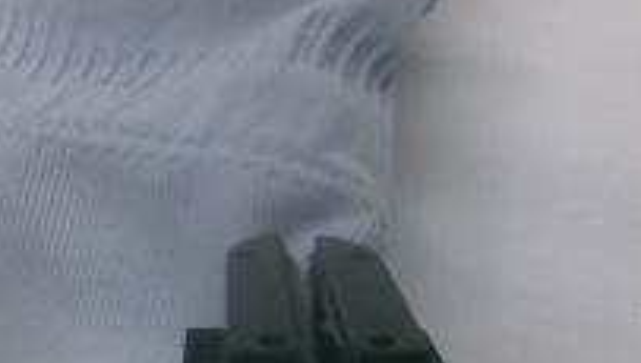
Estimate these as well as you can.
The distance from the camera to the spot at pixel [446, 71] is two hundred millimetres.
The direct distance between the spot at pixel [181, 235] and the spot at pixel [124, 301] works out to sixteen millimetres.
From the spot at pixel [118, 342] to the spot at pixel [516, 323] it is eighty-five millimetres.
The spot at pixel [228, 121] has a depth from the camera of one hundred twenty-nine millimetres.
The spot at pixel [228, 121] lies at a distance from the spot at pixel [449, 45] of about ninety-seven millimetres.
